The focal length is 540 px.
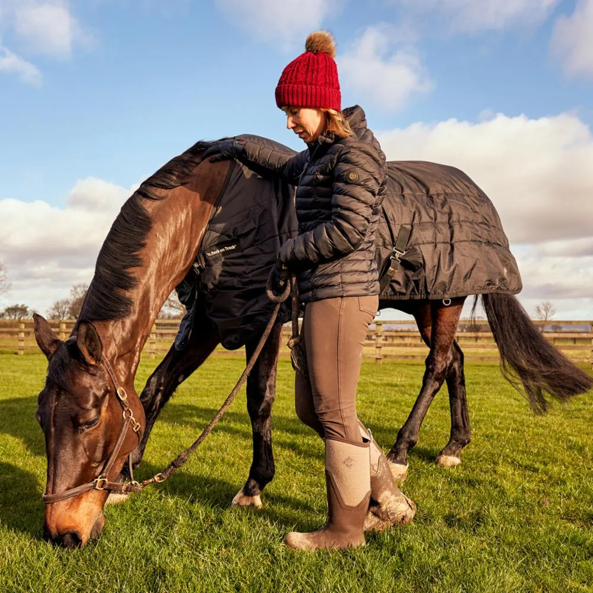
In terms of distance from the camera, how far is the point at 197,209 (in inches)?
135

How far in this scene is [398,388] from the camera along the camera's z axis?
1067cm

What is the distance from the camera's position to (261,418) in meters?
3.59

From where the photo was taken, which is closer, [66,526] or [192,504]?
[66,526]

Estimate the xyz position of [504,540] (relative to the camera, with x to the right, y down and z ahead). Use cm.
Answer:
(108, 126, 282)

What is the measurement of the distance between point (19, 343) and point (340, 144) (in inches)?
860

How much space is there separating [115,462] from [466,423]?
3.33 m

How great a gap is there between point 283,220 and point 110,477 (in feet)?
5.88

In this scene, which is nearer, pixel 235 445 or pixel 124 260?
pixel 124 260

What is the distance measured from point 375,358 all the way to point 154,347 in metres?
7.45

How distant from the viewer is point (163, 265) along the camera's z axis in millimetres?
3197

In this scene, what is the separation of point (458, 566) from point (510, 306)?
307 cm

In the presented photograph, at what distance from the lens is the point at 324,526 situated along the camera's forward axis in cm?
263

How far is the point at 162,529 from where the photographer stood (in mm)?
2883

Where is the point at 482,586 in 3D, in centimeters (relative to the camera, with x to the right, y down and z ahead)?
(77, 119, 224)

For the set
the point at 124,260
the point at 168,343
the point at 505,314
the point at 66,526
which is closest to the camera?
the point at 66,526

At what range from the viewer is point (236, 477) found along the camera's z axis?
403 centimetres

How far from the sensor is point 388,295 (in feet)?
14.1

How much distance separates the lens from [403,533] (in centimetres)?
278

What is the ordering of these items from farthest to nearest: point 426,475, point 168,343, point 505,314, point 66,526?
point 168,343 > point 505,314 > point 426,475 > point 66,526

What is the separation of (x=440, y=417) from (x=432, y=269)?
3.35m

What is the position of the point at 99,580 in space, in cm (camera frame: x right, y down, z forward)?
(-84, 121, 232)

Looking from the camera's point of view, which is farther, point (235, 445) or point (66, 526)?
point (235, 445)
